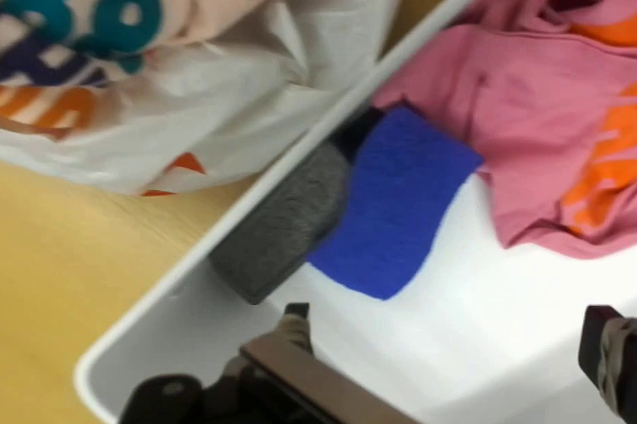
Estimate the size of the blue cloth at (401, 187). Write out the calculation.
Real size ≈ 12.2 cm
Edges: (344, 285), (436, 129)
Apparent size = √((436 − 344)² + (285 − 129)²) = 181 px
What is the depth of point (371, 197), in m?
0.320
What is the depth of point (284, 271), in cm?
34.5
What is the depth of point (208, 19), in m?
0.230
